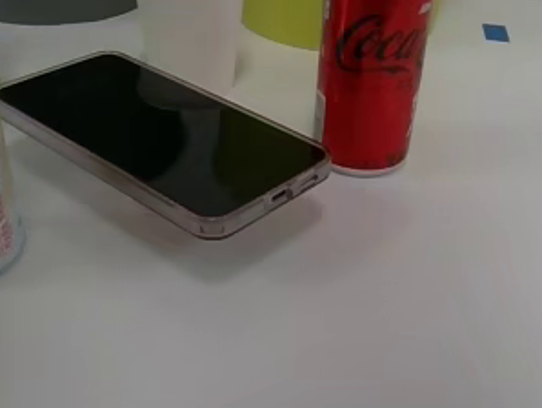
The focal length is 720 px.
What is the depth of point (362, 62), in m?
0.337
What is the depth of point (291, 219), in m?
0.342
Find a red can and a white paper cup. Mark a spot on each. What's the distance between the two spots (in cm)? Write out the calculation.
Red can: pixel (375, 13), depth ≈ 32.1 cm
White paper cup: pixel (191, 4), depth ≈ 38.9 cm
Offset in the image plane ≈ 9.7 cm
Depth offset = 38.9 − 32.1 = 6.8 cm
Total distance = √(offset in the image plane² + depth offset²) = √(9.7² + 6.8²) = 11.8 cm
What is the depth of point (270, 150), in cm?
31.7
